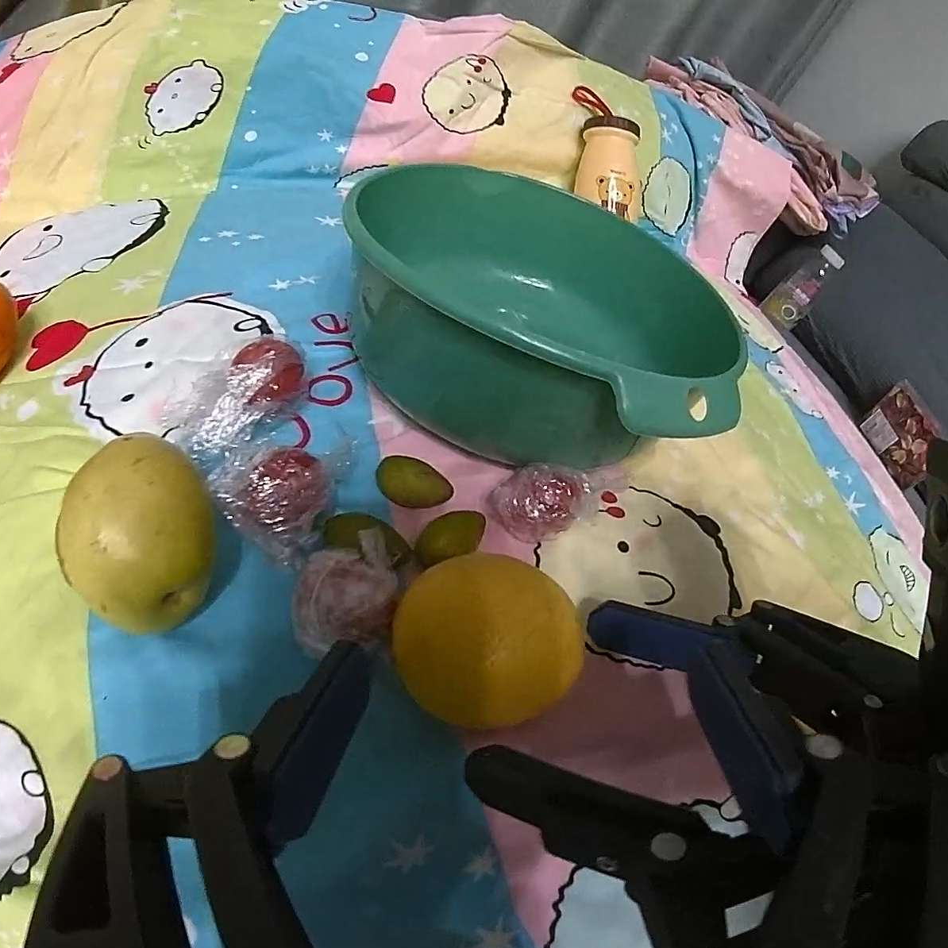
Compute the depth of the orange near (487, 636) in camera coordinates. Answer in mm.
121 mm

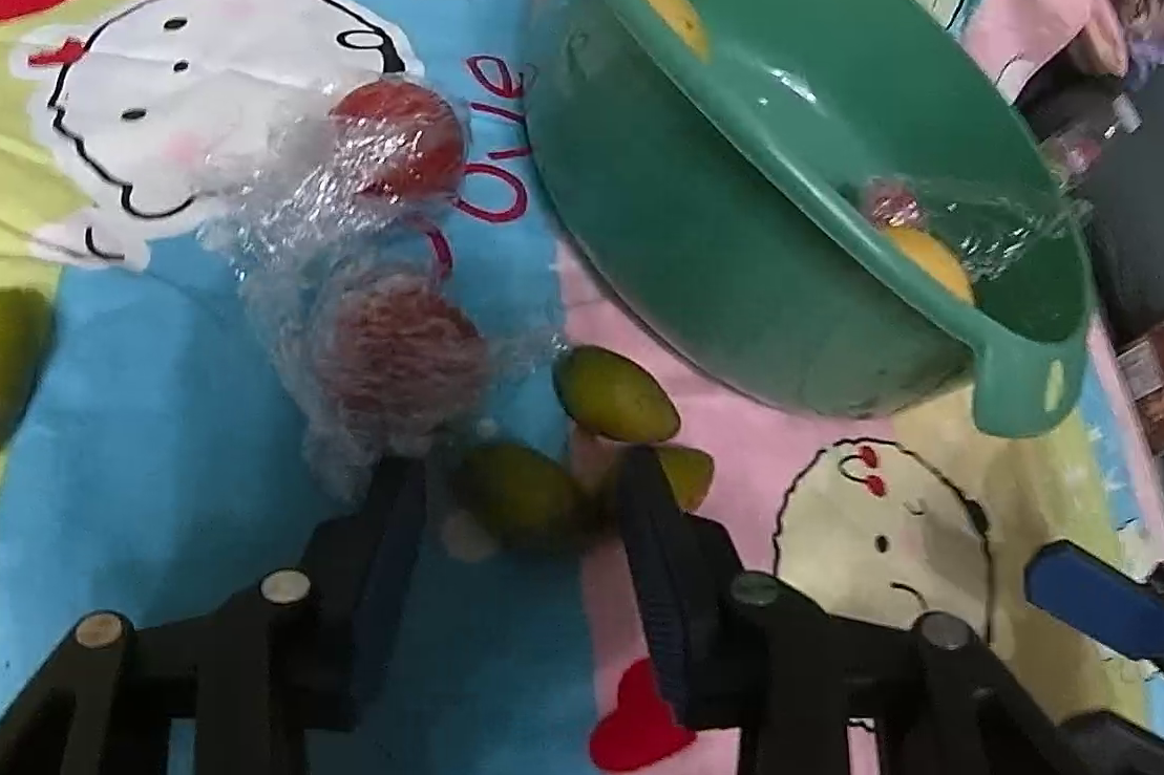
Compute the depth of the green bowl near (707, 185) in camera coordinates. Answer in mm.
119 mm

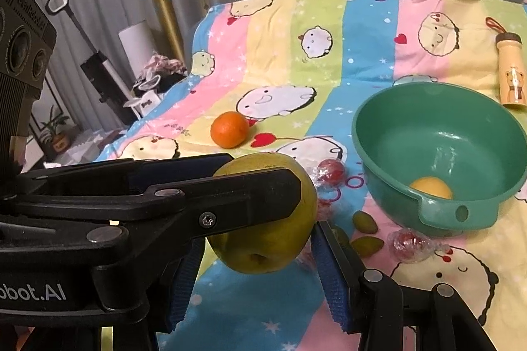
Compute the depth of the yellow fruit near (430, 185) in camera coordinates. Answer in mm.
192 mm

